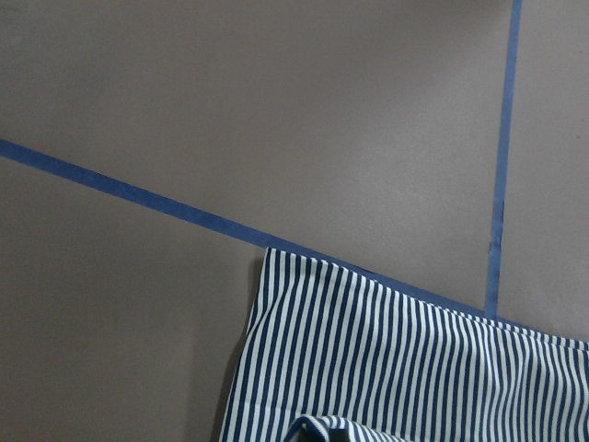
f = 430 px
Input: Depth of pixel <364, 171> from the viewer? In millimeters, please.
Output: Around 308 mm.
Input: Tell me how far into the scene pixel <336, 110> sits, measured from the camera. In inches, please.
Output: 12.5 in or so.
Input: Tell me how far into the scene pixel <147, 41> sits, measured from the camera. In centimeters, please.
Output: 29.7 cm.
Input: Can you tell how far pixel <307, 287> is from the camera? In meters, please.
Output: It's about 0.263 m away.
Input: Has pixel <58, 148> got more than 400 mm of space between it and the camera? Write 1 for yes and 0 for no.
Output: 0
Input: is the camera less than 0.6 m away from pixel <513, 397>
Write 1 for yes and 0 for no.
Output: 1
